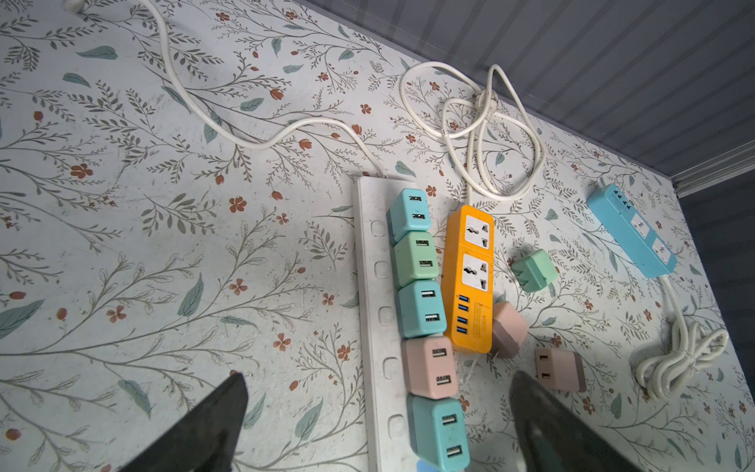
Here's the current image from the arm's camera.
[request] vector from the fingertips to the power strip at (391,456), camera axes (x right, y down, z forward), in inches?
[reply] (0.5, 4.6, 4.6)
[request] What translation, in inches, carries the fingertip point onto the teal plug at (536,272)? Express it along the camera axes: x right, y down, z forward.
[reply] (8.0, -0.2, 9.5)
